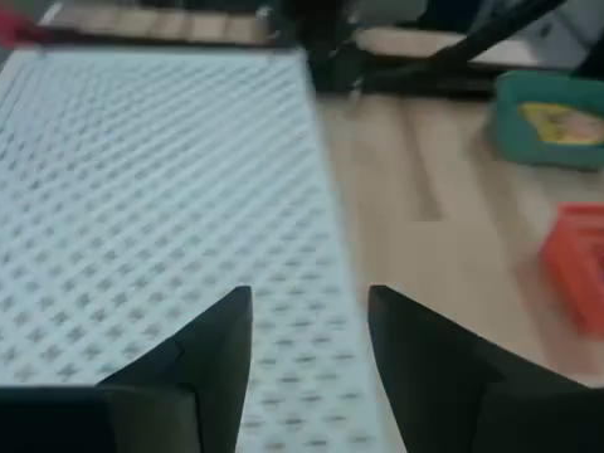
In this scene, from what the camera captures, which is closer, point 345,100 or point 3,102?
point 3,102

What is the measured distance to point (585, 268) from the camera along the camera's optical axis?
0.331 metres

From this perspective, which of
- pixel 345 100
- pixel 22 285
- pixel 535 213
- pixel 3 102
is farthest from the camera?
pixel 345 100

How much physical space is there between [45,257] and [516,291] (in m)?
0.369

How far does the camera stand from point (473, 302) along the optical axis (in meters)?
0.362

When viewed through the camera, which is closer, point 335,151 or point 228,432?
point 228,432

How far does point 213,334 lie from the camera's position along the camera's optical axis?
0.244ft

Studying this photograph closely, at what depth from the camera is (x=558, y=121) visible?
48.9 cm

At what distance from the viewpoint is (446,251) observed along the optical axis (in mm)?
395

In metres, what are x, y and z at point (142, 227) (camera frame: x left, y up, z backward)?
(0.080, 0.000, -0.199)

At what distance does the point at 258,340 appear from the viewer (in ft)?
0.556

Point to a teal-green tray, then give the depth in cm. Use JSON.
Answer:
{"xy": [565, 120], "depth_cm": 49.1}

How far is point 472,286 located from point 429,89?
29.4cm

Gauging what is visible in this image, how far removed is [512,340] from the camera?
0.343 meters

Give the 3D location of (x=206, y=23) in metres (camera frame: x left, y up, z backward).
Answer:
(0.146, 0.310, -0.614)

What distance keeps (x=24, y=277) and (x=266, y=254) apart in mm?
109

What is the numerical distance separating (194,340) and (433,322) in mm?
47

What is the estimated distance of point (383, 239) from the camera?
39.5 centimetres
